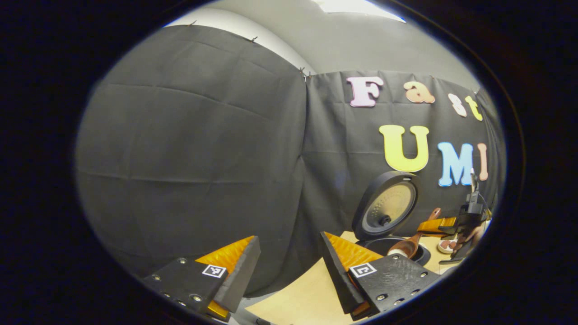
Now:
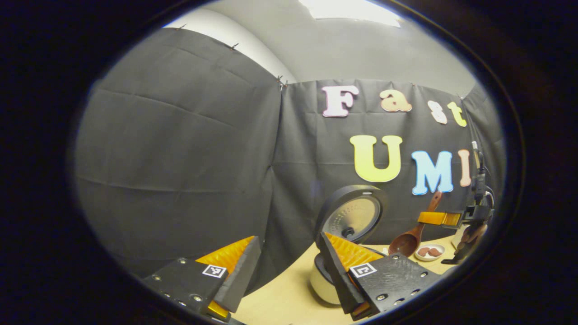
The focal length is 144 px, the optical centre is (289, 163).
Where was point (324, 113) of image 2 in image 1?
[352, 103]
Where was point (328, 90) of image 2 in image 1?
[353, 81]
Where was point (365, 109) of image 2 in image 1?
[391, 99]
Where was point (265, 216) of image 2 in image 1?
[295, 207]
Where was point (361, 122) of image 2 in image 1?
[389, 112]
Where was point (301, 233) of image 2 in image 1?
[329, 224]
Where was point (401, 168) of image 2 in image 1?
[429, 158]
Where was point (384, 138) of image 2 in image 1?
[411, 128]
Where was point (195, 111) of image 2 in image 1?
[223, 100]
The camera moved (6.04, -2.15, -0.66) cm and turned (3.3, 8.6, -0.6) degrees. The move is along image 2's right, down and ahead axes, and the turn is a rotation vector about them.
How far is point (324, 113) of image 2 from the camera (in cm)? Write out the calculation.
In image 1: (352, 103)
Lens distortion: too large to triangulate
Estimated depth ≈ 100.1 cm
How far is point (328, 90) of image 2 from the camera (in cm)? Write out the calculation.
In image 1: (353, 81)
Lens distortion: too large to triangulate
Estimated depth ≈ 103.3 cm
